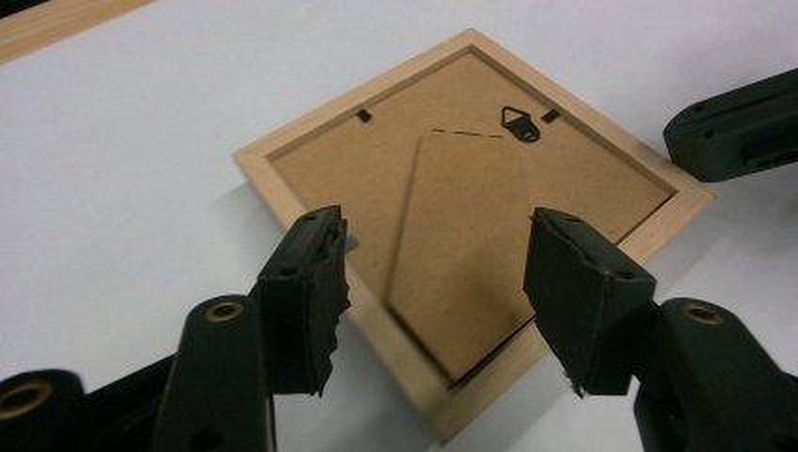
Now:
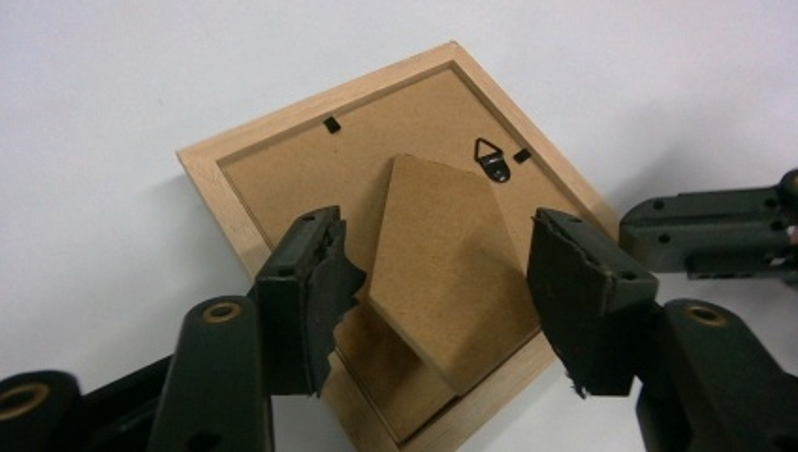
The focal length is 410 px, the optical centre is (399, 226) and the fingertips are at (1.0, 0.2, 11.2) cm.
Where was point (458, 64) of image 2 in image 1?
[477, 47]
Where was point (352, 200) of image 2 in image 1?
[386, 175]
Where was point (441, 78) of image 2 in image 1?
[462, 62]
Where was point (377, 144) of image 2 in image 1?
[406, 125]
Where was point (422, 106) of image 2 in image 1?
[446, 88]
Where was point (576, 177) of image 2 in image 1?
[610, 126]
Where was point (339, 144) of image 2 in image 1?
[372, 130]
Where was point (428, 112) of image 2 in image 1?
[452, 92]
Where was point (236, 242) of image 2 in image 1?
[284, 219]
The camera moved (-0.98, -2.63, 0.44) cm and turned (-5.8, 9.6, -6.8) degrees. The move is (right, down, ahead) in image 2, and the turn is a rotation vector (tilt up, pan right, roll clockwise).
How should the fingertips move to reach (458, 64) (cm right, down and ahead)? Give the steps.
Match in image 1: (477, 47)
Lens distortion: small
With the camera's turn undone = (477, 47) rotated by (5.8, -9.6, 6.8) degrees = (433, 7)
Shift in y = 7 - 64 = -57 px
Pixels from centre = 7 - 226 = -219 px
Depth = (focal length · move down - pixels from centre · move ahead) / shift = (410 · (-2.63) - (-219) · 0.44) / (-57) = (-1078.3 - (-96.36)) / (-57) = -981.94 / (-57) = 17.2 cm
Right of the camera = (x - centre x) · depth / focal length = (458 - 399) · 17.2 / 410 = 2.5 cm
Down from the camera = (y - centre y) · depth / focal length = (64 - 226) · 17.2 / 410 = -6.8 cm
From the fingertips = (right, down, depth) - fingertips = (2.5, -6.8, 17.2) - (1.0, 0.2, 11.2) = (1.5, -7.0, 6.0) cm
Between the fingers? no
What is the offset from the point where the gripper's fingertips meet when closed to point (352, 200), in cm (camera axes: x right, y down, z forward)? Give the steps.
Match in image 1: (386, 175)
Lens distortion: small
With the camera's turn undone = (386, 175) rotated by (5.8, -9.6, 6.8) degrees = (324, 125)
Shift in y = 125 - 200 = -75 px
Pixels from centre = 125 - 226 = -101 px
Depth = (focal length · move down - pixels from centre · move ahead) / shift = (410 · (-2.63) - (-101) · 0.44) / (-75) = (-1078.3 - (-44.44)) / (-75) = -1033.86 / (-75) = 13.8 cm
Right of the camera = (x - centre x) · depth / focal length = (352 - 399) · 13.8 / 410 = -1.6 cm
Down from the camera = (y - centre y) · depth / focal length = (200 - 226) · 13.8 / 410 = -0.9 cm
From the fingertips = (right, down, depth) - fingertips = (-1.6, -0.9, 13.8) - (1.0, 0.2, 11.2) = (-2.6, -1.1, 2.6) cm
Between the fingers? no
